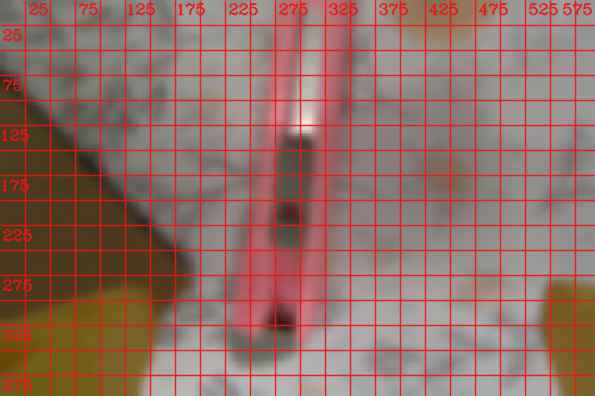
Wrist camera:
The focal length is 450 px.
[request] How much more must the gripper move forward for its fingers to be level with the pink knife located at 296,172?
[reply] The forward distance from the fingertips along the gripper's axis to the pink knife located at 296,172 is 7.0cm.
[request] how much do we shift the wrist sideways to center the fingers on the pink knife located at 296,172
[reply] The left-right offset of the pink knife located at 296,172 with respect to the end effector is 1.7cm left.
